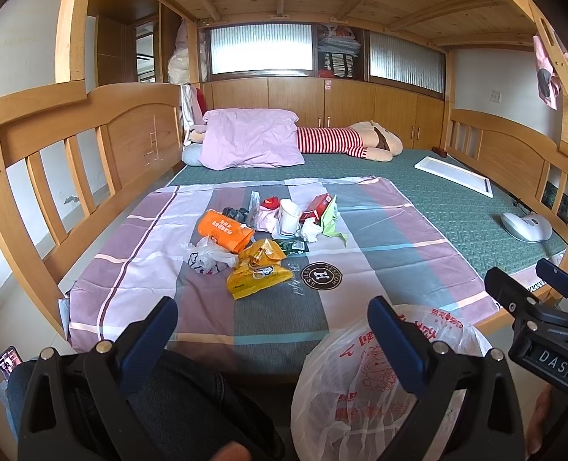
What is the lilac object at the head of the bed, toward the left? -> It is a pillow.
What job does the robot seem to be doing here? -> It seems to be clearing wrappers and other litter off the bed into a bag.
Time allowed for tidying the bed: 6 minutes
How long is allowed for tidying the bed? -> 6 minutes
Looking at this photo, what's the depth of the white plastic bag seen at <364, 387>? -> 13.7 inches.
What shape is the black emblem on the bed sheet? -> The black emblem is round.
